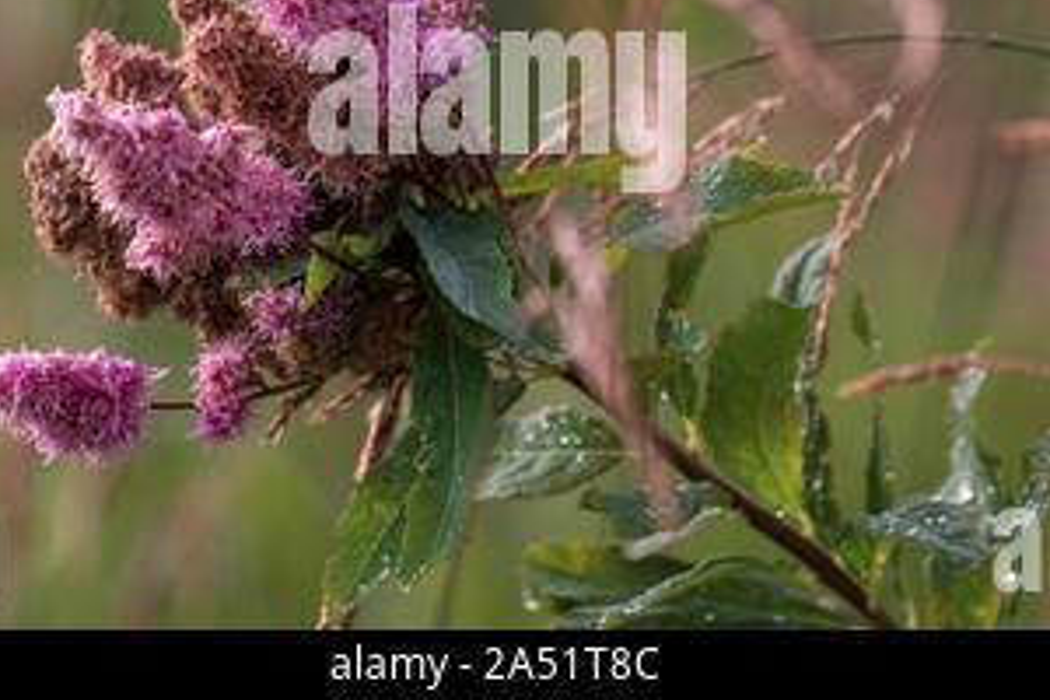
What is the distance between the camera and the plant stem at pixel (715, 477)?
59.5 centimeters.
